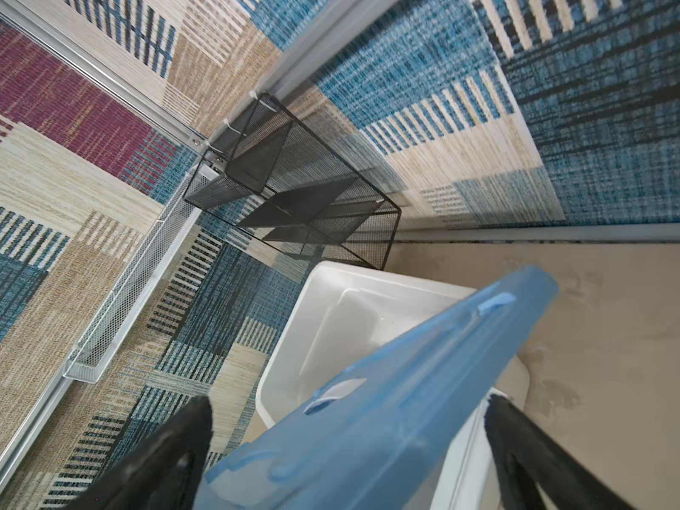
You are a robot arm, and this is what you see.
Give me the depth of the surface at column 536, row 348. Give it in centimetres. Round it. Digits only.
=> 35
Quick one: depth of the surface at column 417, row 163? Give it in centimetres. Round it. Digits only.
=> 45
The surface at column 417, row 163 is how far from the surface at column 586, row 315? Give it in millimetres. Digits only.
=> 290
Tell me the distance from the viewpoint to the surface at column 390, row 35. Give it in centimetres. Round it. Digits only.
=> 29
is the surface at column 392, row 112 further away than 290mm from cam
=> Yes.
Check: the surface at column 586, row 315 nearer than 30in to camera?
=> Yes.
